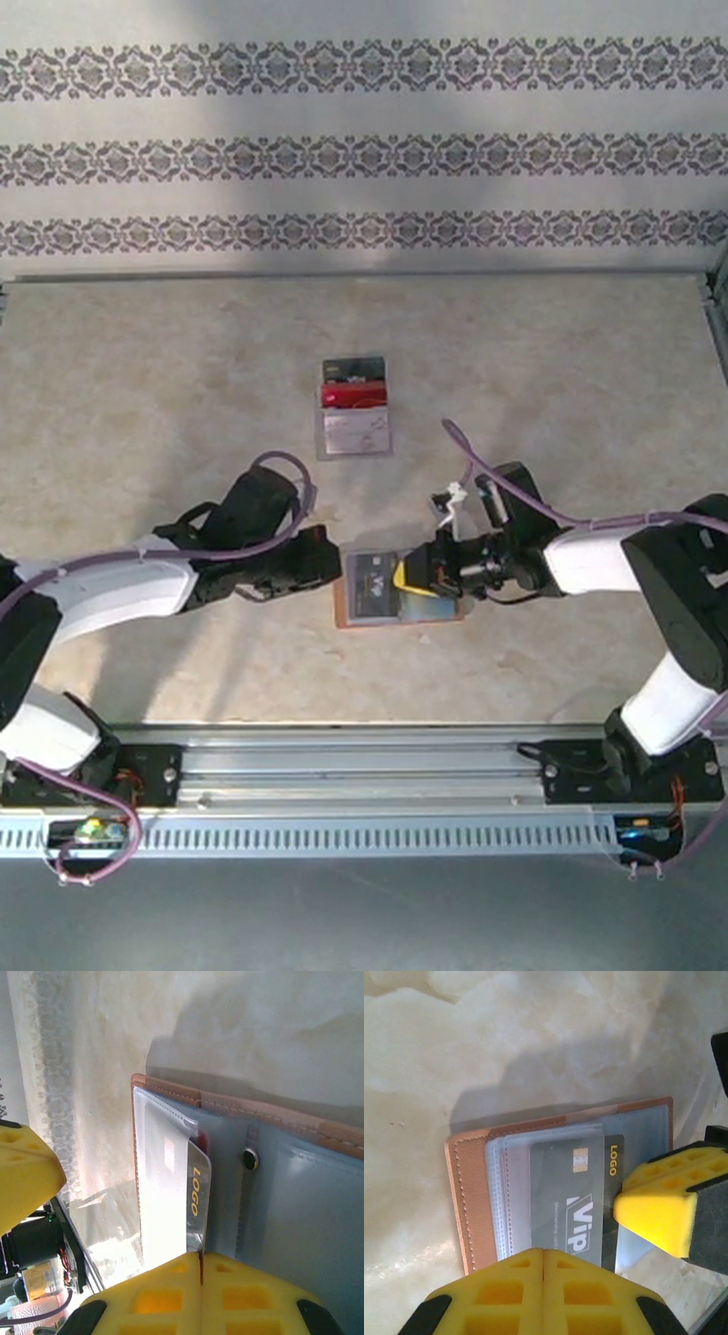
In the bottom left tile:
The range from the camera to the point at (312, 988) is 0.065 metres.
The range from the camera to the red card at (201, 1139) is 0.093 metres.
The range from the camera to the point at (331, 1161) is 0.067 metres.
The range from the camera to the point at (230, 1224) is 0.098 metres.
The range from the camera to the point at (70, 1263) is 0.404 metres.
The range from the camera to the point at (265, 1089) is 0.082 metres.
